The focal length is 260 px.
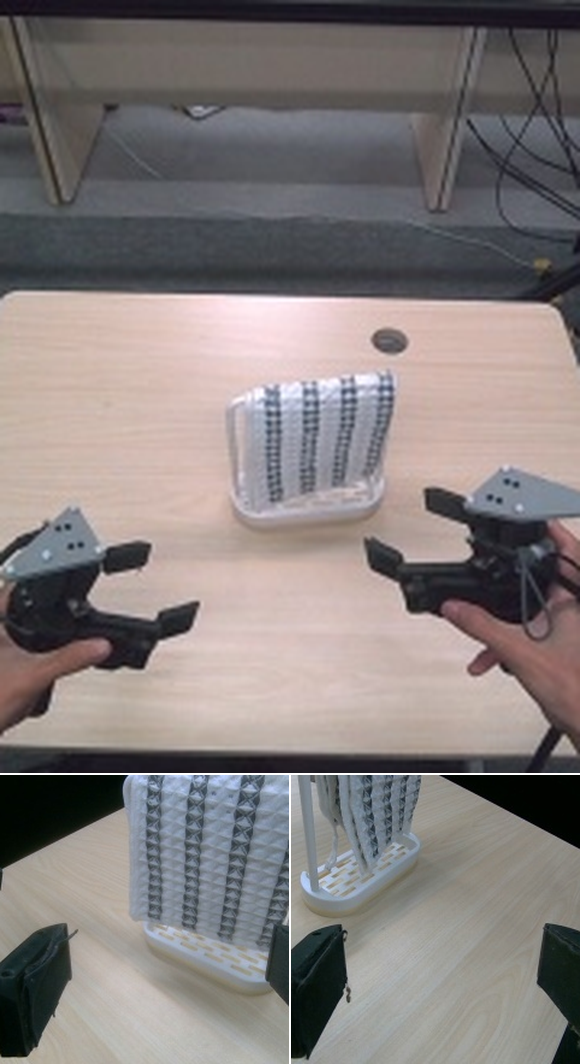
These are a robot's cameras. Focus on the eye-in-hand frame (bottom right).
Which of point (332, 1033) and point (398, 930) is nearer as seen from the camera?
point (332, 1033)

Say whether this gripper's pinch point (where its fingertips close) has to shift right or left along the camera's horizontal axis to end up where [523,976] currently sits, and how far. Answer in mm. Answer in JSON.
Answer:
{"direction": "right", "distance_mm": 85}

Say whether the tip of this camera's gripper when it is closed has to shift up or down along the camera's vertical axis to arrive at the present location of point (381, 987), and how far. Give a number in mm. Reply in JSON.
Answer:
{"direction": "down", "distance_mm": 51}

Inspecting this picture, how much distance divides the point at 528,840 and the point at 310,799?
395 mm

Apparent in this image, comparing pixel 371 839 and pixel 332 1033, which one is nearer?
pixel 332 1033

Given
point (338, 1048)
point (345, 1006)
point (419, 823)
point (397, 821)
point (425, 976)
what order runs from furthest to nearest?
point (419, 823) → point (397, 821) → point (425, 976) → point (345, 1006) → point (338, 1048)

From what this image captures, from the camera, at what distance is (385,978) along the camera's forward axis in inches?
9.04

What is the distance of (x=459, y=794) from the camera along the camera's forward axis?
0.544 meters

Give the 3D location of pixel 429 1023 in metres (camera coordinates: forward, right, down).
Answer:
(0.212, -0.006, 0.085)

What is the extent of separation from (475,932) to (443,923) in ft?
0.123

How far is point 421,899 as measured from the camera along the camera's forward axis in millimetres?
307

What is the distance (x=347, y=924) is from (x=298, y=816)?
0.213 meters

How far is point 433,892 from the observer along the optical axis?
321 millimetres

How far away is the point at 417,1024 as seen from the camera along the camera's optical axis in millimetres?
210

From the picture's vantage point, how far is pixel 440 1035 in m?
0.209

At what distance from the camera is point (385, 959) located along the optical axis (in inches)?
9.53

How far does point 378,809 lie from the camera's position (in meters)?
0.219

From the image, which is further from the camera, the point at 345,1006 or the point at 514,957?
the point at 514,957

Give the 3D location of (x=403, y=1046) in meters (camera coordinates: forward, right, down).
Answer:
(0.196, -0.024, 0.096)

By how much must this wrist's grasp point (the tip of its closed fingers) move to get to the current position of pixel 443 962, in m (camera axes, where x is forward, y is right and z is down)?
(0.142, 0.003, 0.034)

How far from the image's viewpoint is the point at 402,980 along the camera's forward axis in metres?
0.232

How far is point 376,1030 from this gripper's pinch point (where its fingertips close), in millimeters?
125

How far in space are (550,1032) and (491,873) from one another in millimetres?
221

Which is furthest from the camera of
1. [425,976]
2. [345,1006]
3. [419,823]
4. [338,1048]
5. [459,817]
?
[459,817]

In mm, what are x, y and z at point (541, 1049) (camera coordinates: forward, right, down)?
(222, 89, 109)

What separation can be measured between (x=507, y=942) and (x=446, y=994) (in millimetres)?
100

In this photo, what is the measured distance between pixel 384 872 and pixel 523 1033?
0.208m
